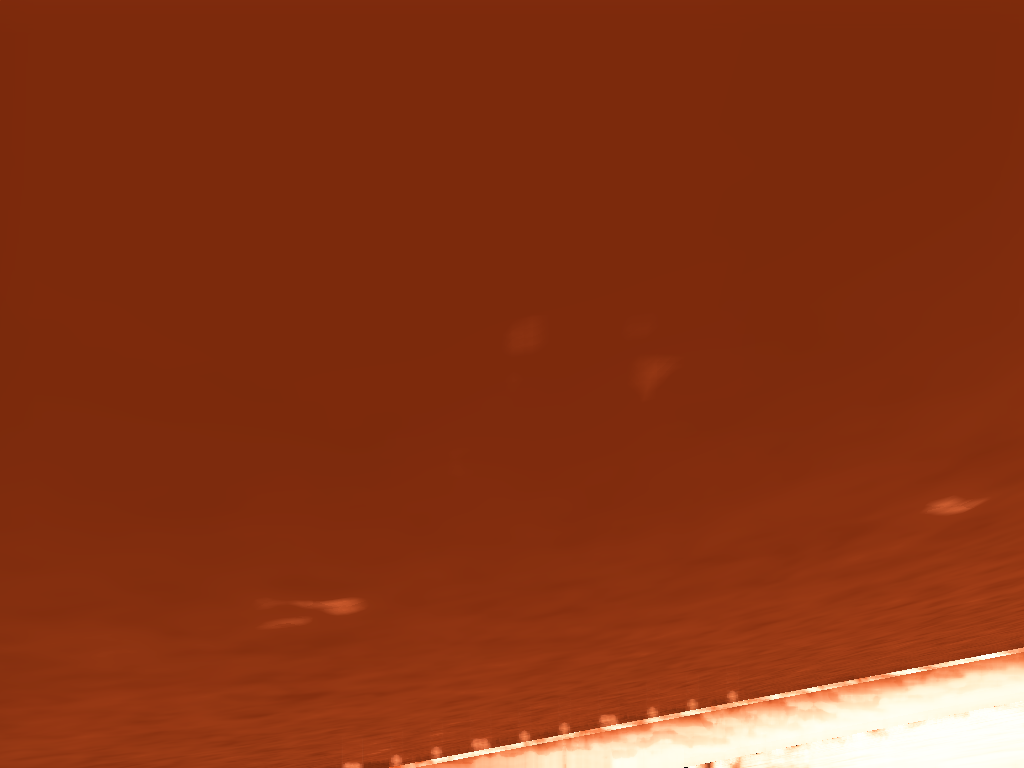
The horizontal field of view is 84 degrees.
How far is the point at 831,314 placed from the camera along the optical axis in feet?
0.427

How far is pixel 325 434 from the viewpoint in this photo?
5.41 inches

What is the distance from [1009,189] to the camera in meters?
0.106

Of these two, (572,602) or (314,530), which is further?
(572,602)

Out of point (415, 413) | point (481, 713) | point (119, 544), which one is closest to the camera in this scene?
point (415, 413)

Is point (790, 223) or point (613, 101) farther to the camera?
point (790, 223)

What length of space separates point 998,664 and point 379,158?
2010mm

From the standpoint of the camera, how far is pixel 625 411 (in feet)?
0.496

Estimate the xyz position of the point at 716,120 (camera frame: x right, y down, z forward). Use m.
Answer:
(0.030, -0.039, 0.085)

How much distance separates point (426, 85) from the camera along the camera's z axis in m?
0.074

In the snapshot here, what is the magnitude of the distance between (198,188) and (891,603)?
606mm

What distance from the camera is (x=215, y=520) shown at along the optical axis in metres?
0.165

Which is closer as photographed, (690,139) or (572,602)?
(690,139)

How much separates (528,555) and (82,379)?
0.171 metres

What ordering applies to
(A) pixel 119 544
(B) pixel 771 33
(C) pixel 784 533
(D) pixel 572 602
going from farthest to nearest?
(D) pixel 572 602
(C) pixel 784 533
(A) pixel 119 544
(B) pixel 771 33

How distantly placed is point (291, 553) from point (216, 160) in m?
0.150

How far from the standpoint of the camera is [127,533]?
16.3cm

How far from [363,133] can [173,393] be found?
0.072 metres

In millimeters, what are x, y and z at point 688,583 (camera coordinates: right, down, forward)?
(99, 112, 320)

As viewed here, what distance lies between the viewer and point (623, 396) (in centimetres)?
14.5

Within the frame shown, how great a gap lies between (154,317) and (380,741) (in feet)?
2.847

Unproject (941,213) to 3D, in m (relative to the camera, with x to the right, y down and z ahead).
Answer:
(0.082, -0.032, 0.109)

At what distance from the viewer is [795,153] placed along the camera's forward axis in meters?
0.092
